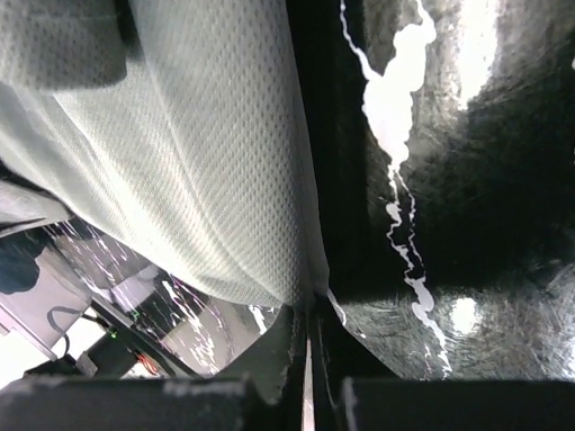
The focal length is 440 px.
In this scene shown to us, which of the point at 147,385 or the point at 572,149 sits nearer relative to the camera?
the point at 147,385

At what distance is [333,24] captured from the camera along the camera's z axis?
0.261 ft

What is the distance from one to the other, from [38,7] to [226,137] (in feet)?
0.130

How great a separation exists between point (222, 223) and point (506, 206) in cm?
6.7

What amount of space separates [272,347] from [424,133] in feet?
0.175

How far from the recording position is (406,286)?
114 mm

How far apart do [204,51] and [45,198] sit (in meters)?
0.199

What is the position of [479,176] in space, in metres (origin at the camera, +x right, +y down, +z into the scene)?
(0.035, -0.007, 0.078)

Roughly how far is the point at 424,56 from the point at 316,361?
0.060 metres

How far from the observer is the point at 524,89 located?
63 mm

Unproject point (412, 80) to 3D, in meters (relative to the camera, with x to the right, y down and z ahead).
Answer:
(0.021, -0.023, 0.076)

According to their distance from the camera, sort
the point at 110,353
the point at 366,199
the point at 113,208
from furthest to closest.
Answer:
the point at 110,353
the point at 113,208
the point at 366,199

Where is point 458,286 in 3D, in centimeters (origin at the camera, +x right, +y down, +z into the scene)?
(4.0, 1.7, 10.0)

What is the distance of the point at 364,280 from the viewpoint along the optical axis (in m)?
0.127

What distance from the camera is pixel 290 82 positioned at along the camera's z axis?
87 mm

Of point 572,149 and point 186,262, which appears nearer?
point 572,149

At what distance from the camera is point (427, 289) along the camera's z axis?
4.31 inches

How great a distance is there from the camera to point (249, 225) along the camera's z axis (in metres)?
0.110

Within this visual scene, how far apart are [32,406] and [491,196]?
0.075 metres

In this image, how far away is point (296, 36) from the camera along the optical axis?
0.286 ft

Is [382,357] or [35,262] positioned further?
[35,262]

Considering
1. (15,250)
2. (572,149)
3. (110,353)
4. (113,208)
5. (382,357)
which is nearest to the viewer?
(572,149)

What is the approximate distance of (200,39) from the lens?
8.2 centimetres
